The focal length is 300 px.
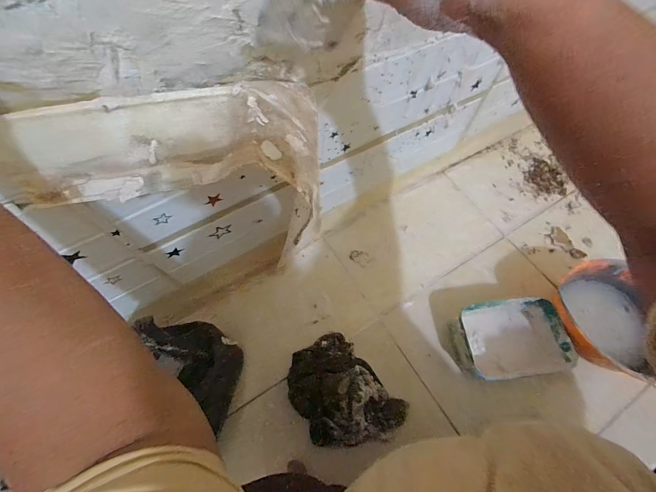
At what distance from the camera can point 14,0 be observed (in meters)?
0.191

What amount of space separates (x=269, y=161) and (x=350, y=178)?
0.359 metres

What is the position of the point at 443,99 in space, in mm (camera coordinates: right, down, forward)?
(221, -280, 563)

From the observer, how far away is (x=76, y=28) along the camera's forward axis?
0.211 metres

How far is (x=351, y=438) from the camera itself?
21.08 inches

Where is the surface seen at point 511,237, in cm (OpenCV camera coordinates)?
(50.2, -2.3, 80.7)

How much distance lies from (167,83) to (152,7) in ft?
0.199

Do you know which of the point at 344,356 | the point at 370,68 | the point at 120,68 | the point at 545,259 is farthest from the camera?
the point at 545,259

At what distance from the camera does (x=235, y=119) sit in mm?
268

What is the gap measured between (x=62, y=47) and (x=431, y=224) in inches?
29.19

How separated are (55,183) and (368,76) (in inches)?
14.60

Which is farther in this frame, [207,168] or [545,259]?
[545,259]

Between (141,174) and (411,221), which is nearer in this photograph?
(141,174)

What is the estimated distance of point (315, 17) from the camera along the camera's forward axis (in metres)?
0.242

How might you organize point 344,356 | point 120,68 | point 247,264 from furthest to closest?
point 247,264, point 344,356, point 120,68

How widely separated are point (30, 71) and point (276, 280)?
1.745 ft

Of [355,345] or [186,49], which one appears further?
[355,345]

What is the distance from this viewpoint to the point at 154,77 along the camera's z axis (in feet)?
0.863

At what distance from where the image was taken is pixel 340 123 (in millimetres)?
452

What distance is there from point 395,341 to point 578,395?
1.184 ft

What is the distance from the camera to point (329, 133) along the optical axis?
45.4cm

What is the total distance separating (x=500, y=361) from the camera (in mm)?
609

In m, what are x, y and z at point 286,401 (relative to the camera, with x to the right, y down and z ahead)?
(-0.081, 0.303, 0.576)
